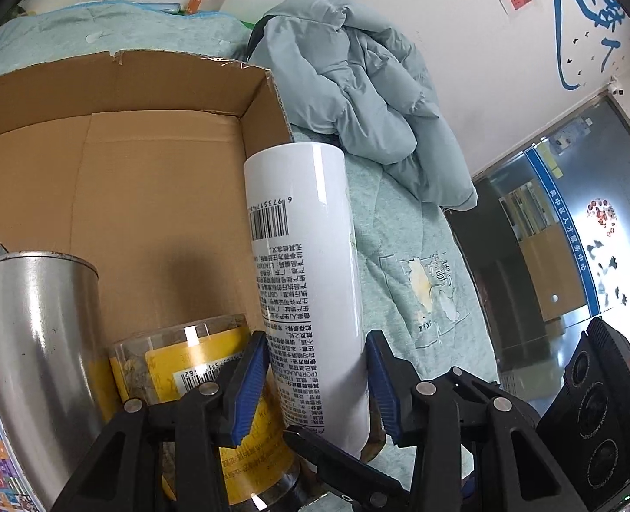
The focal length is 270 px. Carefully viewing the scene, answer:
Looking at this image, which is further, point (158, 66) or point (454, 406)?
point (158, 66)

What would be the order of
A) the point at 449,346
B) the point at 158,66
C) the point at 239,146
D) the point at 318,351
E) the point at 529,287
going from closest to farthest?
the point at 318,351 < the point at 158,66 < the point at 239,146 < the point at 449,346 < the point at 529,287

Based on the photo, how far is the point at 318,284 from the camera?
0.322 feet

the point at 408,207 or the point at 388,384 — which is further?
the point at 408,207

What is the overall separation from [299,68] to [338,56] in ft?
0.200

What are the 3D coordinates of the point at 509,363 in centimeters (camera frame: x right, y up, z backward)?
(188.7, -101.8, -192.3)

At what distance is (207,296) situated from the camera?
193 mm

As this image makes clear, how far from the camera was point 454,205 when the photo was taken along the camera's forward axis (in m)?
0.417

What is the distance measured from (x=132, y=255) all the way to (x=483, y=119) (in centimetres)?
185.4

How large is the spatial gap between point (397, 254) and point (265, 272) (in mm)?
319

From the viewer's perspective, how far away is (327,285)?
3.91 inches

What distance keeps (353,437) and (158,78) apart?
303 mm

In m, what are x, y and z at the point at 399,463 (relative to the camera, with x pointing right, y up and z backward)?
(0.099, -0.243, -0.233)

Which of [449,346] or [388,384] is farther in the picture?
[449,346]

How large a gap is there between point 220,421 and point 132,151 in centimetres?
23.7

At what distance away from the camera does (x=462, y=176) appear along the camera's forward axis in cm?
39.0

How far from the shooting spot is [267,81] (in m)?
0.221

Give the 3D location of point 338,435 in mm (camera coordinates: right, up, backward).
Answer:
(10, -78, -97)

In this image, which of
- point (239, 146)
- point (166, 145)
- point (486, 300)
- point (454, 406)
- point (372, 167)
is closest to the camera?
point (454, 406)

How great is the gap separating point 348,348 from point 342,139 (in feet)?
1.039

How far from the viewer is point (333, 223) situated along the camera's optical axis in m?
0.102

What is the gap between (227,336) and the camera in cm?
10.9

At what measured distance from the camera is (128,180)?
18.4 centimetres
